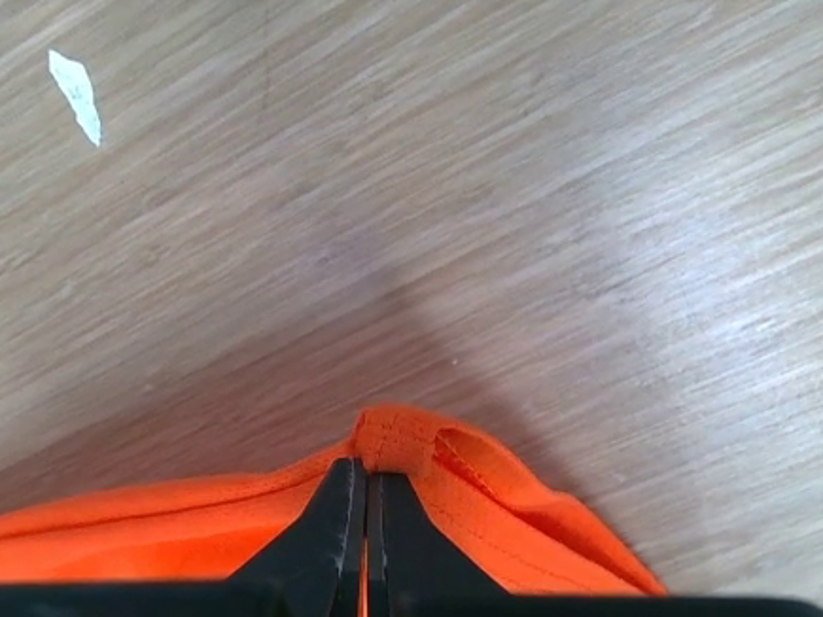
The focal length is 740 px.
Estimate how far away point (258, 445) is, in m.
0.255
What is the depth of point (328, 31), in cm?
21.3
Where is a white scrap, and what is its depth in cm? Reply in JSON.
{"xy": [72, 78], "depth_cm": 22.5}
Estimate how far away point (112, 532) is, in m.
0.252
